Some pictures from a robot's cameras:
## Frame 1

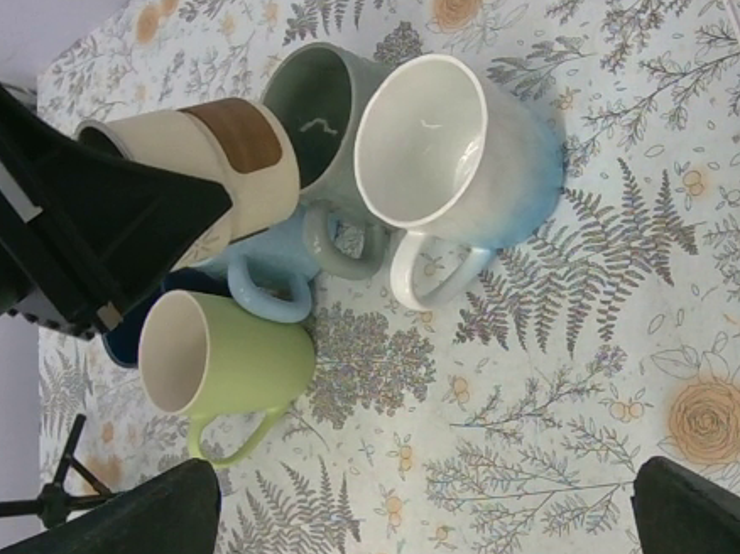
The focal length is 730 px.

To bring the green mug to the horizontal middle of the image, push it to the right.
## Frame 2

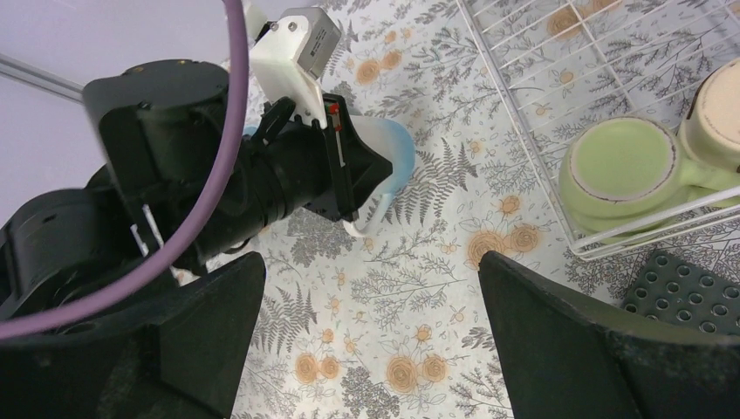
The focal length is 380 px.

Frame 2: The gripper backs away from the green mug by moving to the left.
